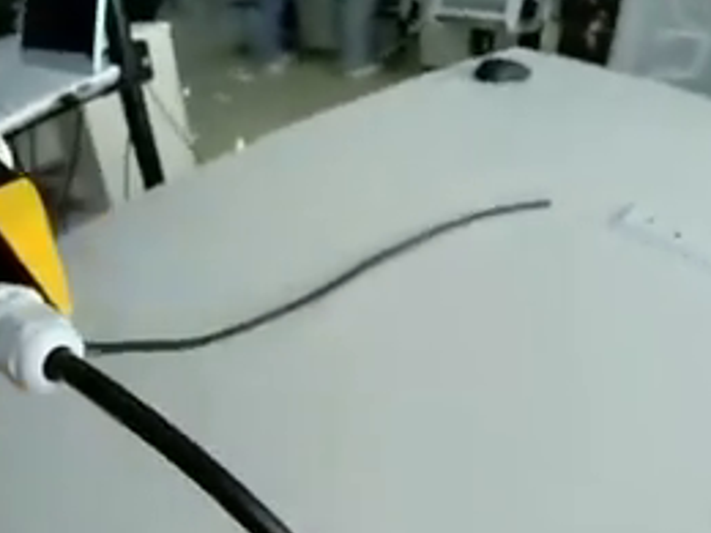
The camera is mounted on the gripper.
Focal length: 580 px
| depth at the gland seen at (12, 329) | 11.0 cm. |
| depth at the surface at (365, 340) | 40.3 cm. |
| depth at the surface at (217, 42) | 454.4 cm. |
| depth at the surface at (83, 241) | 55.8 cm. |
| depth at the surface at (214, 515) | 28.7 cm. |
